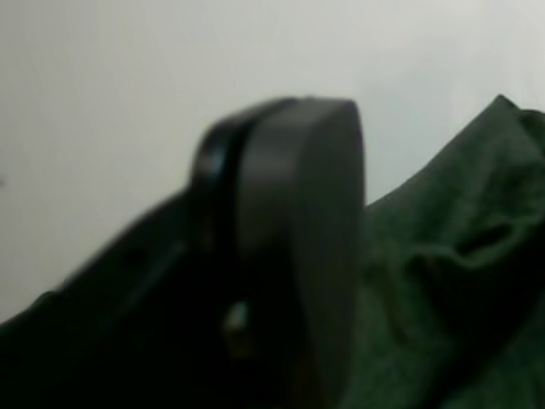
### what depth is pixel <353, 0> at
31.0 centimeters

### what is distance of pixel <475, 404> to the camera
22.1 centimeters

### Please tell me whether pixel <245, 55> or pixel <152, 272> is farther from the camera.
pixel <245, 55>

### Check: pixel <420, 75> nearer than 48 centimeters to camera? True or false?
true

